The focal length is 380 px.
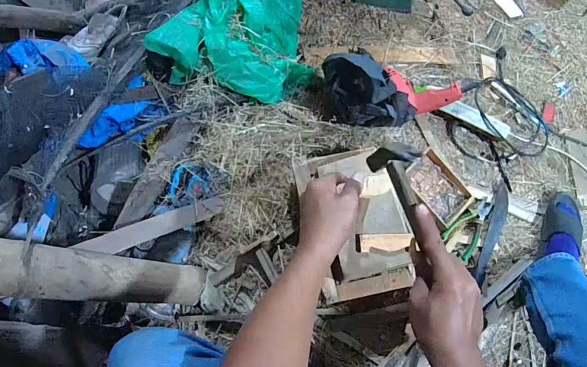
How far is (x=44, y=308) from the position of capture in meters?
0.713

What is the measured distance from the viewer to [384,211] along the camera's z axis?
61.6 cm

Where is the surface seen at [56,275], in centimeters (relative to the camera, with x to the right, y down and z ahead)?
(-35.2, 11.5, 47.6)

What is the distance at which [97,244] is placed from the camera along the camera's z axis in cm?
66.3

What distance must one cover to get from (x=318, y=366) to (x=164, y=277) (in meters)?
0.352

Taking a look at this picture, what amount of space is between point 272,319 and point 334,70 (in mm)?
524

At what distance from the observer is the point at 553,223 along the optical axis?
0.767 m

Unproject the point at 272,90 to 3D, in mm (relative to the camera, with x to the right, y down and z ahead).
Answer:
(-47, -208, 839)

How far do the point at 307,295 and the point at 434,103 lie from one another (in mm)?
621

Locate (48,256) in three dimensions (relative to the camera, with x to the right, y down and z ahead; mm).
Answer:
(-364, 86, 477)

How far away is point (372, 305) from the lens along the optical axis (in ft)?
2.487

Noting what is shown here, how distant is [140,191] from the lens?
780 mm

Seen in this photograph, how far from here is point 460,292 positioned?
35.0 centimetres

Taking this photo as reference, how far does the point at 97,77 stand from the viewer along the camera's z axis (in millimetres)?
723

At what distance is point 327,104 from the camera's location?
0.801 m
